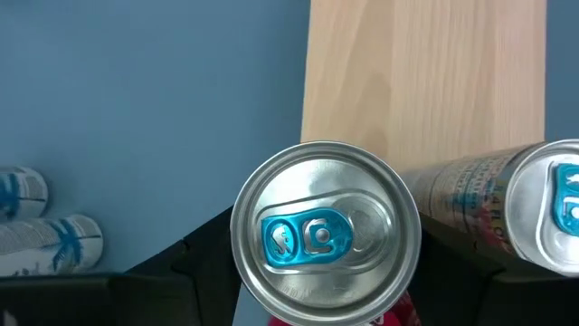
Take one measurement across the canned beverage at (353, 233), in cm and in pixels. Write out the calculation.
Real span ≈ 5.2 cm
Opposite edges: (231, 233), (420, 233)
Apparent span = 420 − 231 = 189 px
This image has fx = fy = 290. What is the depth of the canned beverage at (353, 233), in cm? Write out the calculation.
Depth = focal length × real span / apparent span = 290 × 5.2 / 189 = 8.0 cm
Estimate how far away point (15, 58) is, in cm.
30.4
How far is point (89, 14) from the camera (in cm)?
30.6
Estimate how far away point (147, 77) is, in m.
0.299
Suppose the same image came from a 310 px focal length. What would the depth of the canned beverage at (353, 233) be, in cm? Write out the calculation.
Depth = focal length × real span / apparent span = 310 × 5.2 / 189 = 8.5 cm
